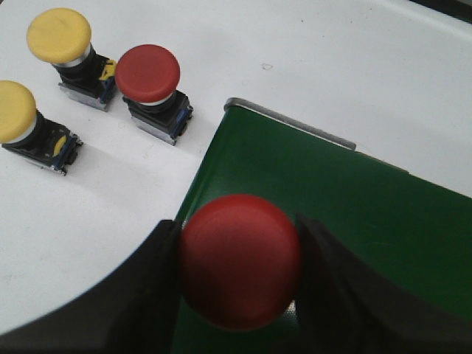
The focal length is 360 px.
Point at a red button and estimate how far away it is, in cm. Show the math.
Pixel: (148, 69)
Opposite edges: (115, 73), (179, 73)
Span in the image = 179 - 115 = 64 px
Real span ≈ 3.7 cm
Distance from the camera = focal length × real span / span in the image = 360 × 3.7 / 64 = 20.8 cm
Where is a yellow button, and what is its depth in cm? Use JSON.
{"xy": [60, 33], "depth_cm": 22.1}
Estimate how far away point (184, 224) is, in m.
0.20
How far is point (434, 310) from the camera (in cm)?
7.2
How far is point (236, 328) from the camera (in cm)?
10.3
